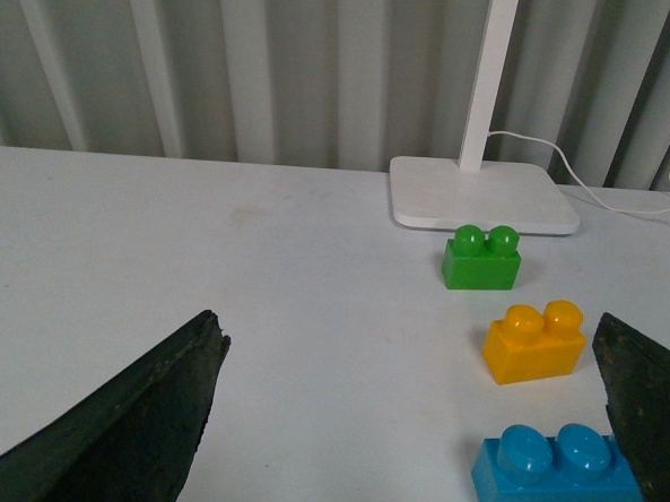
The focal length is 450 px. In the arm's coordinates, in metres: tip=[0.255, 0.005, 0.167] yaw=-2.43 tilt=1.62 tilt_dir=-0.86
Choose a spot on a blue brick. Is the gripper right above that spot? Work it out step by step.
Blue brick: pixel (559, 470)
Spot straight below the gripper: below the picture
Gap right in the picture ≈ 0.098 m
Gap up in the picture ≈ 0.070 m
Picture right, in the arm's axes = (cos(yaw), sin(yaw)) = (cos(-2.43), sin(-2.43)) = (-0.757, -0.653)
Picture up, in the arm's axes = (-sin(yaw), cos(yaw)) = (0.653, -0.757)
Move = gap right × picture right + gap up × picture up = 0.098 × (-0.757, -0.653) + 0.070 × (0.653, -0.757) = (-0.028, -0.117) m
Goal = tip + move = (0.255, 0.005) + (-0.028, -0.117) = (0.227, -0.112) m
Length of the move = √((-0.028)² + (-0.117)²) = 0.120 m
Lined up (within 0.02 m)? 0.120 ≥ 0.02, so no
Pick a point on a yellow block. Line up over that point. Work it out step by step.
Yellow block: pixel (533, 343)
Spot straight below the gripper: below the picture
Gap right in the picture ≈ 0.117 m
Gap up in the picture ≈ 0.167 m
Picture right, in the arm's axes = (cos(yaw), sin(yaw)) = (cos(-2.43), sin(-2.43)) = (-0.757, -0.653)
Picture up, in the arm's axes = (-sin(yaw), cos(yaw)) = (0.653, -0.757)
Move = gap right × picture right + gap up × picture up = 0.117 × (-0.757, -0.653) + 0.167 × (0.653, -0.757) = (0.020, -0.203) m
Goal = tip + move = (0.255, 0.005) + (0.020, -0.203) = (0.275, -0.198) m
Length of the move = √(0.020² + (-0.203)²) = 0.204 m
Lined up before the move (within 0.02 m)? 0.204 ≥ 0.02, so no
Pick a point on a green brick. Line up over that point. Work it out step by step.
Green brick: pixel (483, 259)
Spot straight below the gripper: below the picture
Gap right in the picture ≈ 0.104 m
Gap up in the picture ≈ 0.271 m
Picture right, in the arm's axes = (cos(yaw), sin(yaw)) = (cos(-2.43), sin(-2.43)) = (-0.757, -0.653)
Picture up, in the arm's axes = (-sin(yaw), cos(yaw)) = (0.653, -0.757)
Move = gap right × picture right + gap up × picture up = 0.104 × (-0.757, -0.653) + 0.271 × (0.653, -0.757) = (0.098, -0.273) m
Goal = tip + move = (0.255, 0.005) + (0.098, -0.273) = (0.353, -0.268) m
Length of the move = √(0.098² + (-0.273)²) = 0.290 m
Lined up before the move (within 0.02 m)? 0.290 ≥ 0.02, so no
